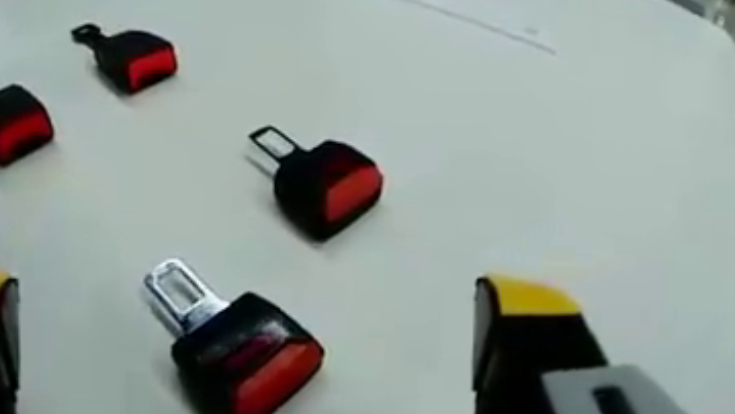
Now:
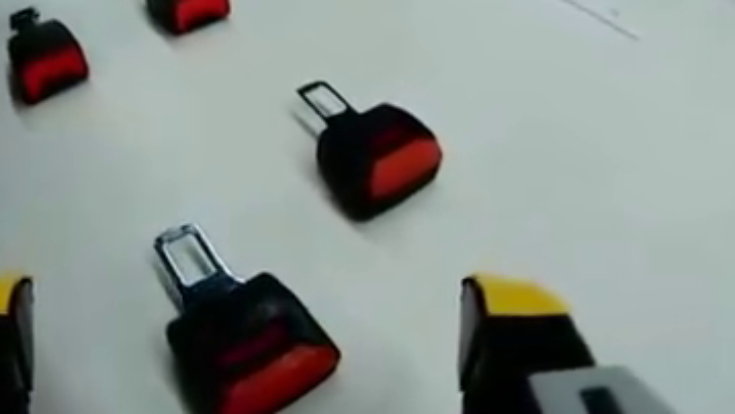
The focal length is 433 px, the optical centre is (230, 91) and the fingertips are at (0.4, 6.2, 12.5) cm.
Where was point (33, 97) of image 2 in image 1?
[5, 159]
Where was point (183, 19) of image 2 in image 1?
[135, 78]
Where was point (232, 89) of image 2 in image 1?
[189, 139]
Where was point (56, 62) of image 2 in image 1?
[24, 125]
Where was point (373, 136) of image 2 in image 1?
[323, 169]
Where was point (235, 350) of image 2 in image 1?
[235, 356]
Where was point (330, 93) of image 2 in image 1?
[278, 136]
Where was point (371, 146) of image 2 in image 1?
[322, 178]
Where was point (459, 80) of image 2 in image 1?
[392, 114]
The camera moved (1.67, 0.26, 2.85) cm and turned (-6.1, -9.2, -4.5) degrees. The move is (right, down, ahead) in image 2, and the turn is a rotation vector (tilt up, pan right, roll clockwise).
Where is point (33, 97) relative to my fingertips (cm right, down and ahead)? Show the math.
Same point in image 1: (5, 159)
Lens distortion: too large to triangulate
Depth by eye ≈ 26.6 cm
Right of the camera ≈ -13.1 cm
Down from the camera ≈ 0.4 cm
From the fingertips = (right, down, depth) - fingertips = (-13.1, 0.4, 26.6) - (0.4, 6.2, 12.5) = (-13.5, -5.8, 14.1) cm
Between the fingers? no
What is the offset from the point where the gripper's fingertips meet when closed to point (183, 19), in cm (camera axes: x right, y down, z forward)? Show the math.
Same point in image 1: (135, 78)
Lens distortion: small
Without the rotation = (135, 78) rotated by (6.1, 9.2, 4.5) degrees = (209, 28)
Shift in x = 209 - 183 = 26 px
Pixels from centre = 209 - 230 = -21 px
Depth = (focal length * move right - pixels from centre * move ahead) / shift = (433 * 1.67 - (-21) * 2.85) / 26 = (723.11 - (-59.85)) / 26 = 782.96 / 26 = 30.1 cm
Right of the camera = (x - centre x) * depth / focal length = (183 - 230) * 30.1 / 433 = -3.3 cm
Down from the camera = (y - centre y) * depth / focal length = (19 - 91) * 30.1 / 433 = -5.0 cm
From the fingertips = (right, down, depth) - fingertips = (-3.3, -5.0, 30.1) - (0.4, 6.2, 12.5) = (-3.7, -11.2, 17.6) cm
Between the fingers? no
